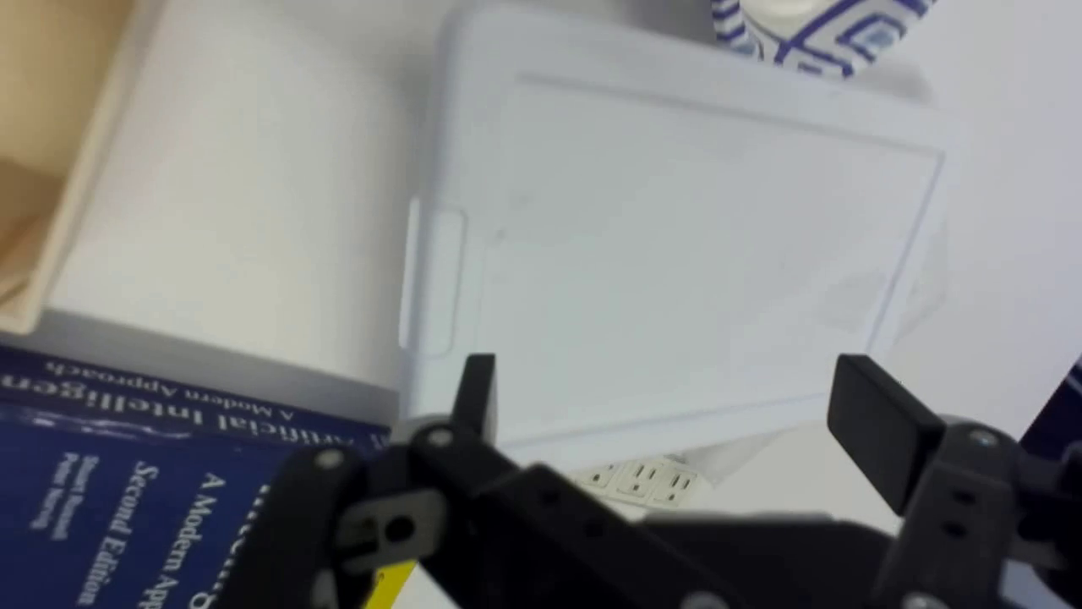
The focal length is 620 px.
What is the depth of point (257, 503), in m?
0.258
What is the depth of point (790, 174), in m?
0.311
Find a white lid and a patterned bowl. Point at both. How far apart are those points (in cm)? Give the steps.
White lid: at (670, 222), depth ≈ 28.8 cm
Patterned bowl: at (821, 36), depth ≈ 29.1 cm
Gap across the image ≈ 11.3 cm
Depth gap = 29.1 − 28.8 = 0.3 cm
Total distance = √(gap across the image² + depth gap²) = √(11.3² + 0.3²) = 11.3 cm
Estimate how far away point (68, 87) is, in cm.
19.6
